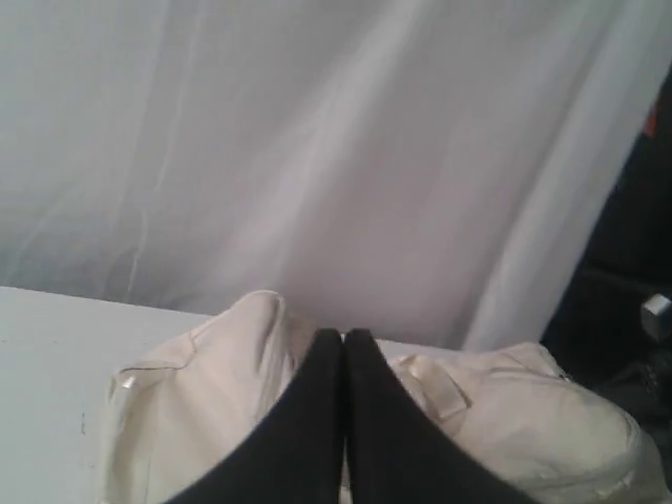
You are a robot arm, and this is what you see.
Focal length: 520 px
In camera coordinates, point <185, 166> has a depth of 29 in.
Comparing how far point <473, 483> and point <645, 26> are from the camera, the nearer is point <473, 483>.
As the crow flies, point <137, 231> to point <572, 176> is 27 in.
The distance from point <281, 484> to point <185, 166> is 28 in.
